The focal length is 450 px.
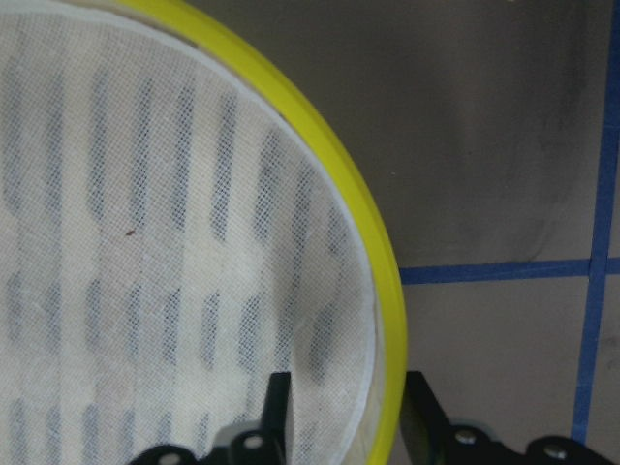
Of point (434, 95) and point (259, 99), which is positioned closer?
point (259, 99)

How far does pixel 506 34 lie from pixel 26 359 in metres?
0.270

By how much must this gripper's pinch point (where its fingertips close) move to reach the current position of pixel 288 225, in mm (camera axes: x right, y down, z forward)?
(-22, -62, 18)

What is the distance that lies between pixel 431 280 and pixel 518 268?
0.161ft

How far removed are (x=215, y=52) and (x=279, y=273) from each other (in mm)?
88

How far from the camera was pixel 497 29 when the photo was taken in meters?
0.222

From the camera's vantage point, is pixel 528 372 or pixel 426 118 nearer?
pixel 426 118

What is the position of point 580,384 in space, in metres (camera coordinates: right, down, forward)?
(0.159, 0.093, 0.267)

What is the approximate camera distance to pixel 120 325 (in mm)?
193

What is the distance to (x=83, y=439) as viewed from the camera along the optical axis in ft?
0.651

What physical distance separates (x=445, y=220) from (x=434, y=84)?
7.1 cm

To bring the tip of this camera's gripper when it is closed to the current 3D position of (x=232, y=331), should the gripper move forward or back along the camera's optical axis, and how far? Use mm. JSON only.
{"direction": "forward", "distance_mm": 30}

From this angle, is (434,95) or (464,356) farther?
(464,356)

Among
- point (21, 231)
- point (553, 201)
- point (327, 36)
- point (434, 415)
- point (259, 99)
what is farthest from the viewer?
point (553, 201)

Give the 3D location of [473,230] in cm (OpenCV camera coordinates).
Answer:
(8.6, 0.0, 24.5)

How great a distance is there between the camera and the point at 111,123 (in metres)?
0.170

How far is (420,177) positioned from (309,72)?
0.261ft

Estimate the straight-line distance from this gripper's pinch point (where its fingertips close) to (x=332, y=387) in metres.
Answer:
0.023

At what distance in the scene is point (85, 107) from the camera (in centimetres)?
16.8

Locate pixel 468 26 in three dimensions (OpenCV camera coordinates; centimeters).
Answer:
(7.6, -10.1, 22.2)

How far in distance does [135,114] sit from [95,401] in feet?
0.411

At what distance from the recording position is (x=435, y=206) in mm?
241

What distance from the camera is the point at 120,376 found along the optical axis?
0.640 feet

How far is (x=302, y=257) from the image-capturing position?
18.0 cm

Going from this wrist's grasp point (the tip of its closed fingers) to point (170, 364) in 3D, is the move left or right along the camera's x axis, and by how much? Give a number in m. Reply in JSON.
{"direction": "left", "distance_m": 0.074}

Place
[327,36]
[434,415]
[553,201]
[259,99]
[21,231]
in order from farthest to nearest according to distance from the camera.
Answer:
[553,201]
[327,36]
[21,231]
[259,99]
[434,415]

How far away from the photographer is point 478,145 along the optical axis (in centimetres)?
23.5
